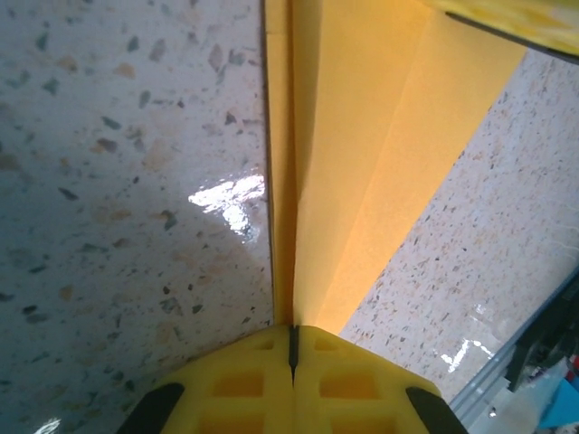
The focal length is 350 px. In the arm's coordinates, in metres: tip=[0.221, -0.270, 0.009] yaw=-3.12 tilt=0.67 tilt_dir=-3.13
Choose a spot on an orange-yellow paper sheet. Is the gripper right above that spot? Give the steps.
Orange-yellow paper sheet: at (383, 86)
Going straight down, the gripper lands at: (288, 339)
Gap right in the image ≈ 0.026 m
Gap up in the image ≈ 0.062 m
Image right, in the arm's axes = (cos(yaw), sin(yaw)) = (cos(-3.12), sin(-3.12)) = (-1.000, -0.022)
Image up, in the arm's axes = (-sin(yaw), cos(yaw)) = (0.022, -1.000)
Move = gap right × image right + gap up × image up = 0.026 × (-1.000, -0.022) + 0.062 × (0.022, -1.000) = (-0.025, -0.063) m
Goal = tip + move = (0.221, -0.270) + (-0.025, -0.063) = (0.196, -0.333) m
Length of the move = √((-0.025)² + (-0.063)²) = 0.068 m
Lined up (within 0.02 m)? 0.068 ≥ 0.02, so no
